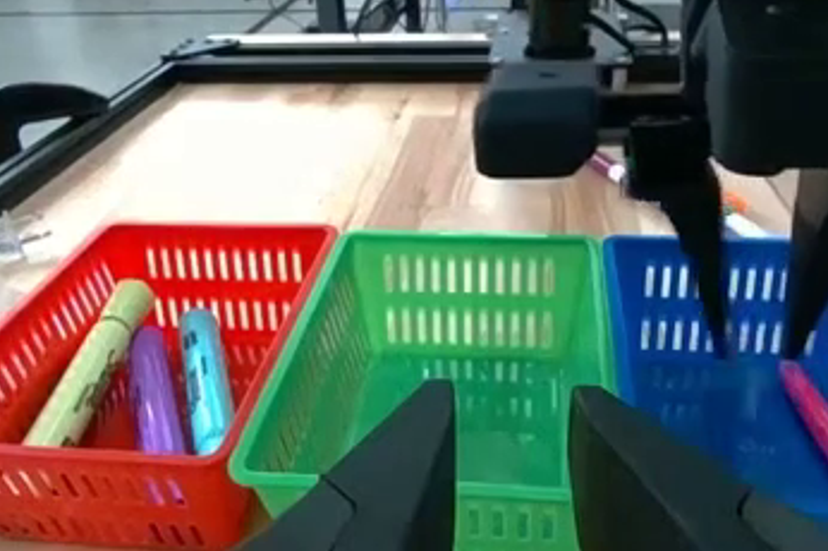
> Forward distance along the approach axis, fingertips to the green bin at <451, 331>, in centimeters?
23 cm from the fingertips.
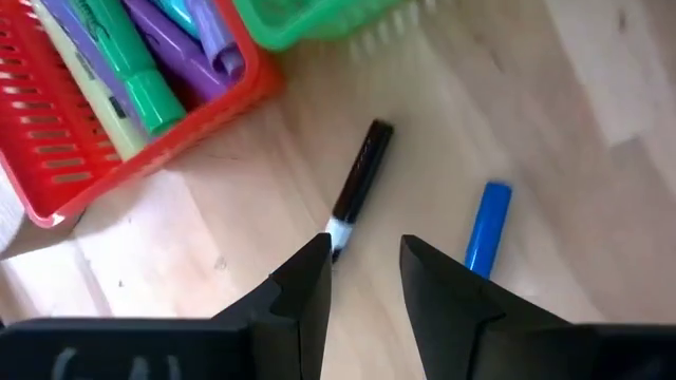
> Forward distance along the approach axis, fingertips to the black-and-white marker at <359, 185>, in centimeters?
4 cm from the fingertips.
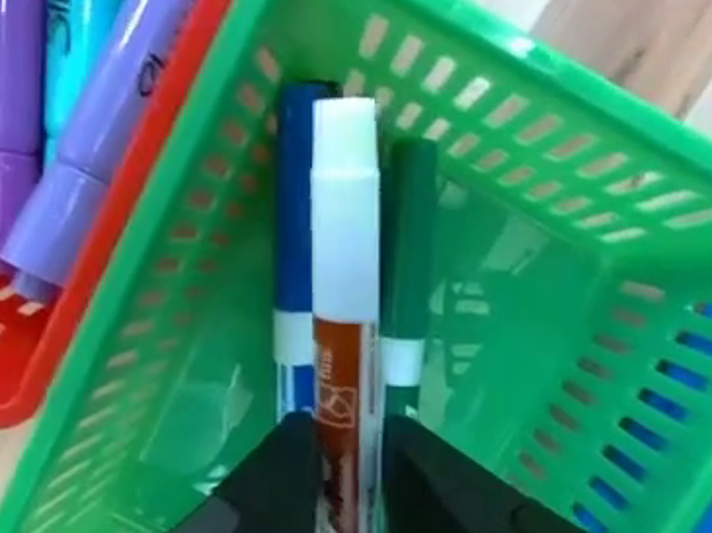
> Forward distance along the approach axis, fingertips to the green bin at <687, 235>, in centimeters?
3 cm from the fingertips.
